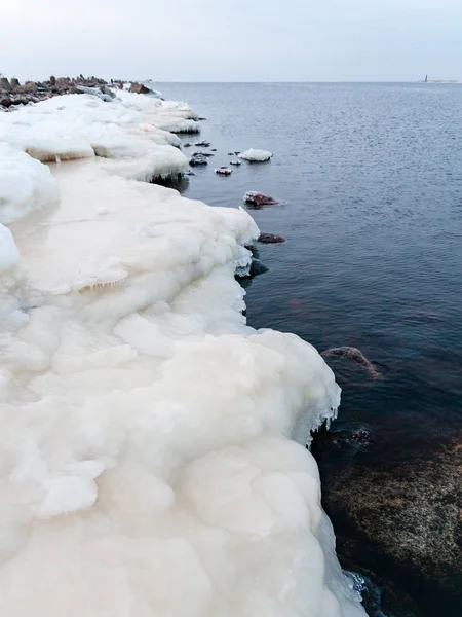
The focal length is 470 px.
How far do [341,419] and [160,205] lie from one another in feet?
32.3

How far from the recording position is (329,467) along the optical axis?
7617 millimetres

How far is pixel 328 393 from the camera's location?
26.6 ft

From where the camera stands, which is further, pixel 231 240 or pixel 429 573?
pixel 231 240

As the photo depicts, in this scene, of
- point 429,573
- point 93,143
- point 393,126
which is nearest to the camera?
point 429,573

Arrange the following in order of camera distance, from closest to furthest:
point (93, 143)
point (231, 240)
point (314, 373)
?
1. point (314, 373)
2. point (231, 240)
3. point (93, 143)

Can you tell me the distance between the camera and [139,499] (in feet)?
15.5

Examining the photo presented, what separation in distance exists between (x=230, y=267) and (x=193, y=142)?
34.2 m

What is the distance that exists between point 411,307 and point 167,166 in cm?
1765

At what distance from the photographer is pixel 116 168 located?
2244cm

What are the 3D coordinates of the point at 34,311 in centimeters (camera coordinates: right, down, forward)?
(-332, 4, 798)

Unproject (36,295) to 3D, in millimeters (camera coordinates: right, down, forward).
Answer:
(-3451, -228, 8375)

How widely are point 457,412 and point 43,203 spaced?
42.4ft

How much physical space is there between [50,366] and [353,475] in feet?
16.1

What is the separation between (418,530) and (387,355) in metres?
4.74

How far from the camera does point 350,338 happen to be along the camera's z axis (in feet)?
37.5

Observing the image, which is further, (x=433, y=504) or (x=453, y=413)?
(x=453, y=413)

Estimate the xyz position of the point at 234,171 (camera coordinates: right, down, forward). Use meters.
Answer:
(0.23, -8.95, 30.83)

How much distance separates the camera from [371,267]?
51.3 ft

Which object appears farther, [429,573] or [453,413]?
[453,413]

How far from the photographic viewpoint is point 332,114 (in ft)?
239

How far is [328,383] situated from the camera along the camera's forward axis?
815 centimetres

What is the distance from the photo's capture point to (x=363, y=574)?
19.7ft
